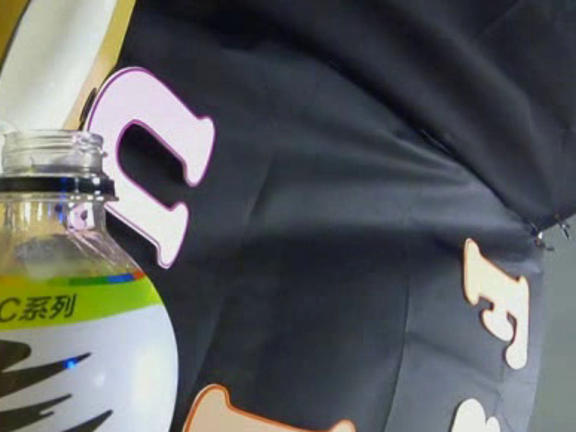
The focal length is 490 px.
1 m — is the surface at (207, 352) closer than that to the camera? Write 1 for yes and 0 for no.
1
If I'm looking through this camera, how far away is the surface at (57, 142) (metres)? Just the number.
0.100
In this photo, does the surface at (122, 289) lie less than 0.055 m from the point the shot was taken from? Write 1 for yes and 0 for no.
0
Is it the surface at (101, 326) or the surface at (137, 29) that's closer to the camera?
surface at (101, 326)
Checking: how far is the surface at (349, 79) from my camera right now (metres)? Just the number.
1.020
